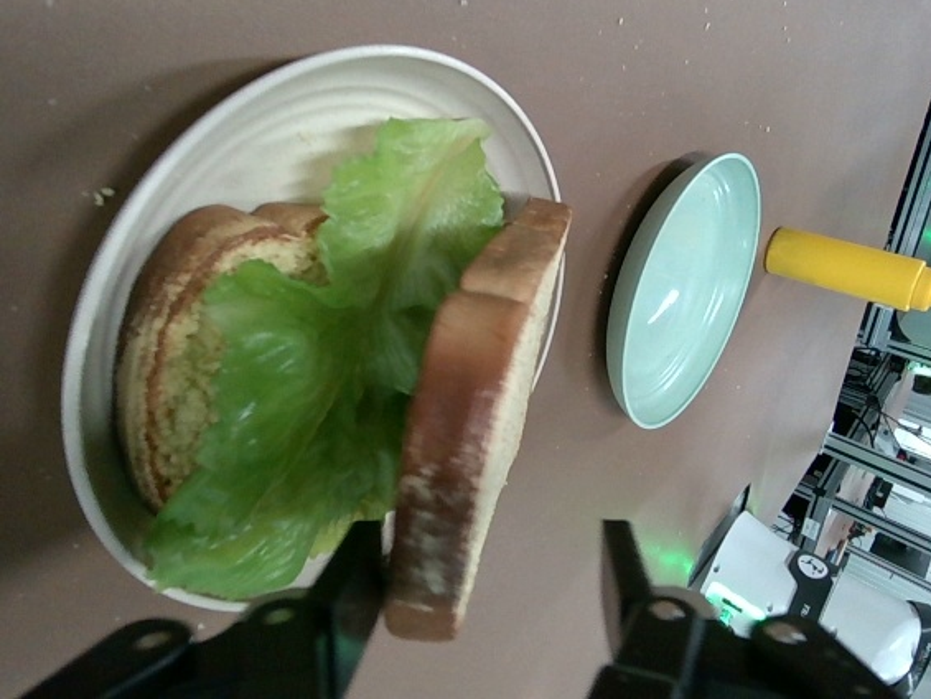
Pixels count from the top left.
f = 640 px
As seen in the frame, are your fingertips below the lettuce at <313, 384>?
Yes.
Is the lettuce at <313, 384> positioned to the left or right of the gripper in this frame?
Left.
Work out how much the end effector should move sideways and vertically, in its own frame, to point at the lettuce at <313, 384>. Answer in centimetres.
5.5 cm to the left, then 3.8 cm up.
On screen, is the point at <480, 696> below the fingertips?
Yes.
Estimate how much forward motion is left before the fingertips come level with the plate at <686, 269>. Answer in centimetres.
Approx. 31.6 cm.
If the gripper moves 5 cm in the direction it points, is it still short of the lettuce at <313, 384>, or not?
No.
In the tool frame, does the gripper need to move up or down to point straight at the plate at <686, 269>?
Up.
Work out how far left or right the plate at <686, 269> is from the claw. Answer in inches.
4.9 in to the right.
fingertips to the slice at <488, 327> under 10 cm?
Yes.
